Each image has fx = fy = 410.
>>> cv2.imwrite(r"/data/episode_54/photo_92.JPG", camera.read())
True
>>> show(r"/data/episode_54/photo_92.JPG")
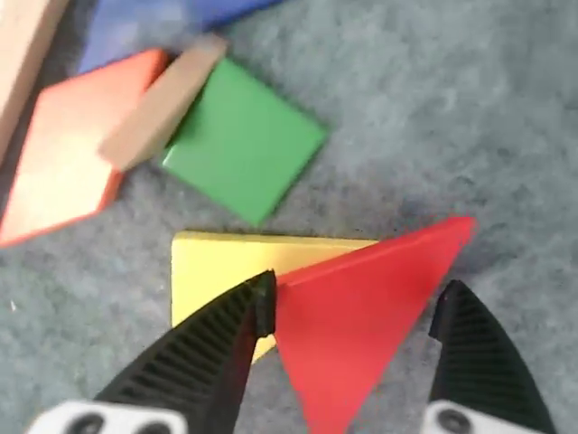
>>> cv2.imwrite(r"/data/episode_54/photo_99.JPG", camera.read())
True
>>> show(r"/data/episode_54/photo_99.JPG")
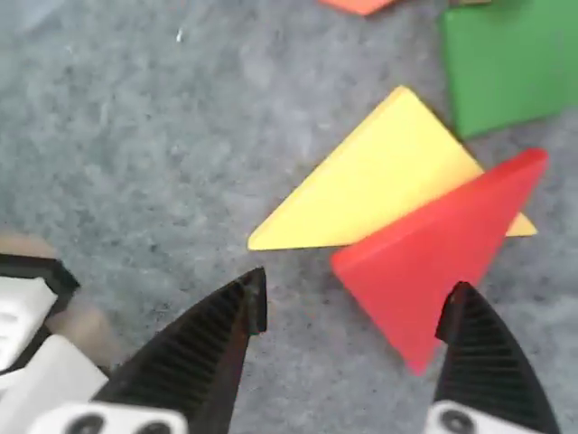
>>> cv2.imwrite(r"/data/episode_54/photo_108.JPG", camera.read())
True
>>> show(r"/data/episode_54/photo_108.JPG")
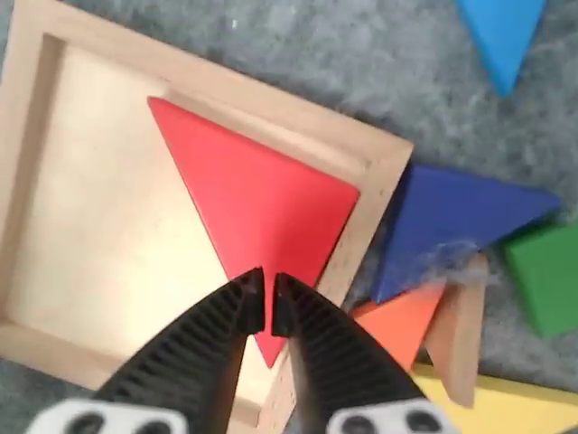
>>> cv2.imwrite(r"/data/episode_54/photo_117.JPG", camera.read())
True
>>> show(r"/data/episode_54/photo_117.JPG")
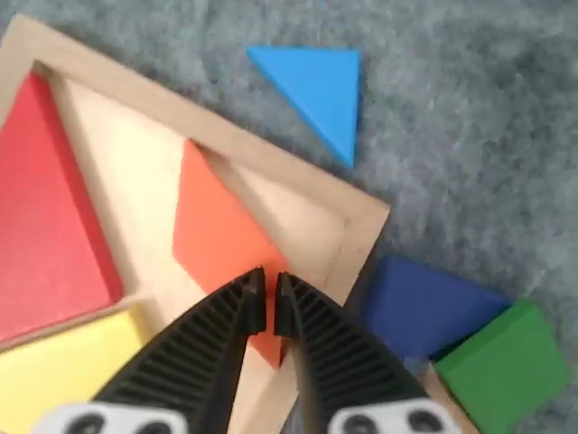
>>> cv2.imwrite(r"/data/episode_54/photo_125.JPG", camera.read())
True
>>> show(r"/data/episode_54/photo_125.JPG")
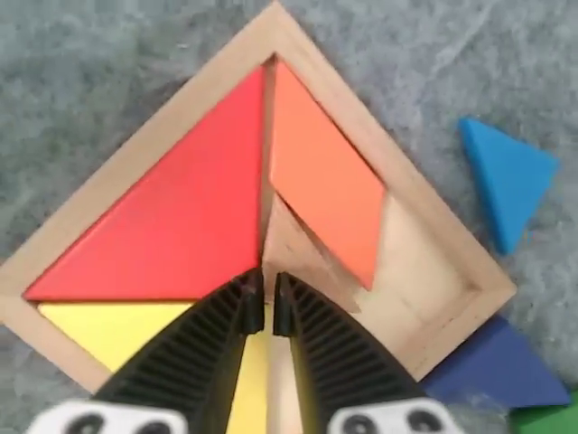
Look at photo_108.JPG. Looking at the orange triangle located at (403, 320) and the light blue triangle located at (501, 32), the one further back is the orange triangle.
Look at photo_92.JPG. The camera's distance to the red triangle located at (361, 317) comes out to 12 cm.
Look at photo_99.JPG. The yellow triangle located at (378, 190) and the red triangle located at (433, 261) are 3 cm apart.
